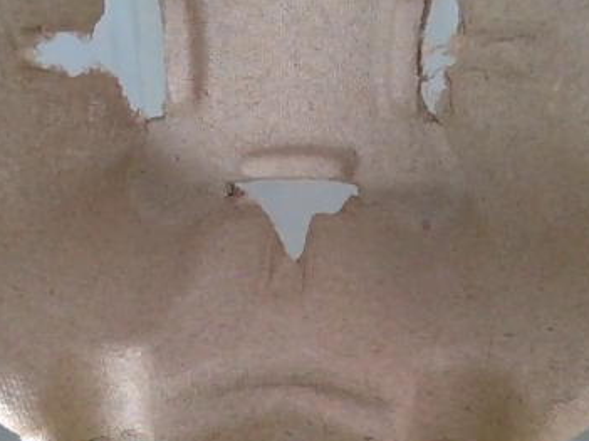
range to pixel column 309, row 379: 0.083 m
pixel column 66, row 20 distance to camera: 0.091 m
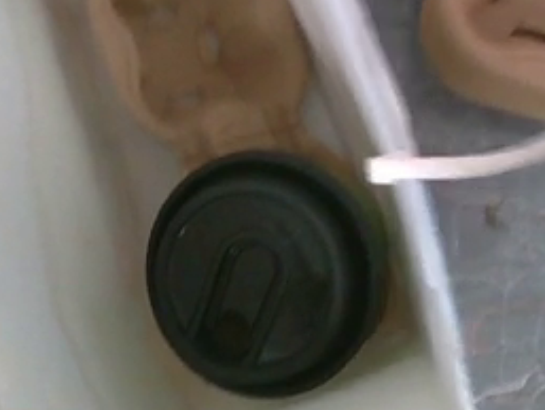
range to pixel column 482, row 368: 0.430 m
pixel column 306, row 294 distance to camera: 0.294 m
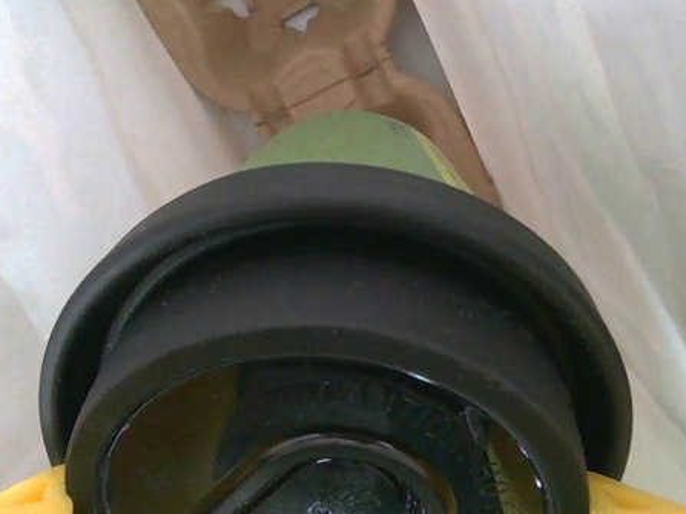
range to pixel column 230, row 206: 0.072 m
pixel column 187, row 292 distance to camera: 0.074 m
